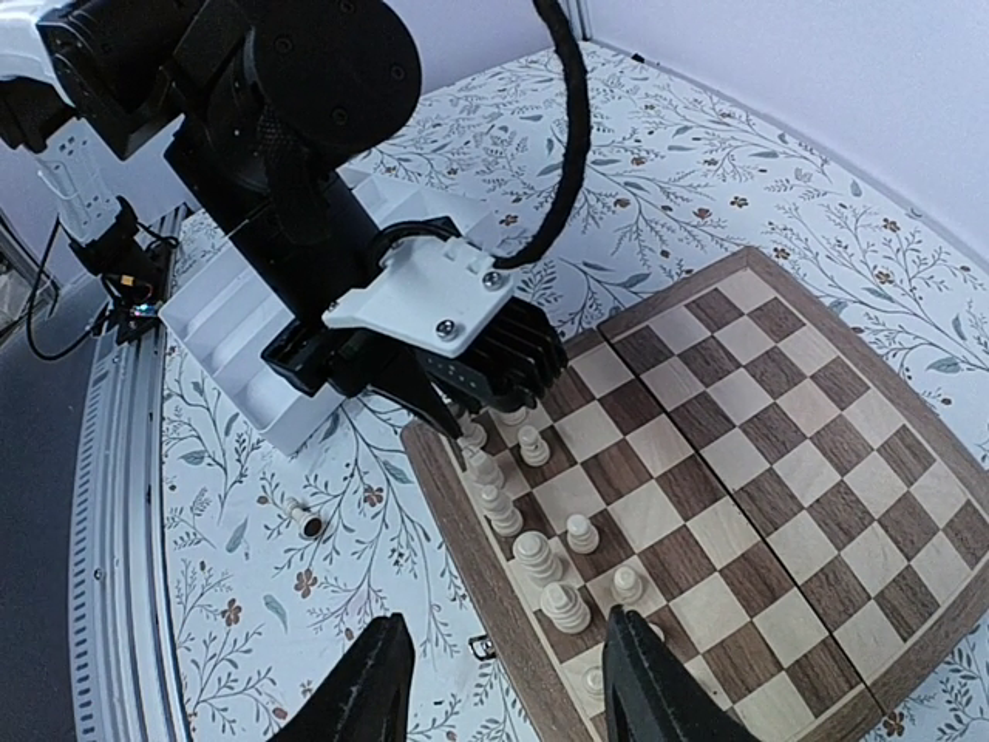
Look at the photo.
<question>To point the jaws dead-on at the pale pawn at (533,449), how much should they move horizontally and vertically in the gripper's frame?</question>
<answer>You'd move 19 mm to the right and 72 mm down.</answer>
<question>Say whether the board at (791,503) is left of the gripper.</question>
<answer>No.</answer>
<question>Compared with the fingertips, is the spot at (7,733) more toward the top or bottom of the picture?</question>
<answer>The spot at (7,733) is closer to the bottom edge than the fingertips.</answer>
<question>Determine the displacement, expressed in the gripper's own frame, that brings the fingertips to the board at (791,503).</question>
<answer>The hand-frame displacement from the fingertips to the board at (791,503) is 153 mm to the right, 79 mm down and 124 mm forward.</answer>
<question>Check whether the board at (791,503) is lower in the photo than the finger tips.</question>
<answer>No.</answer>
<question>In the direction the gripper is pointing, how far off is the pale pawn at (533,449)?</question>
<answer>About 173 mm along the axis.</answer>
